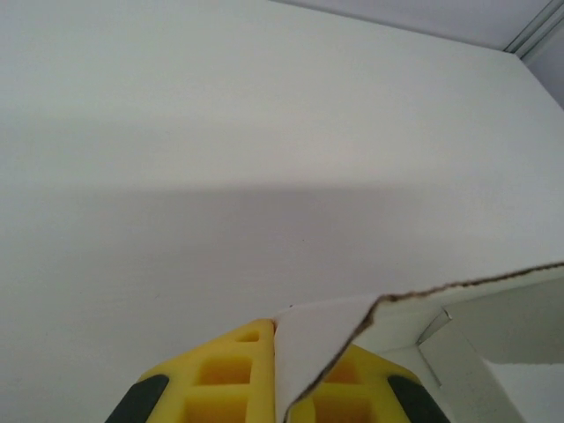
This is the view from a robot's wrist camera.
**Question:** Depth reading at pixel (63, 392)? Reply in plain English.
**Answer:** It's about 0.163 m away.

**Question:** Depth reading at pixel (120, 70)? Reply in plain English.
**Answer:** It's about 0.280 m away.

**Question:** Depth reading at pixel (402, 34)? Reply in plain English.
**Answer:** It's about 0.506 m away.

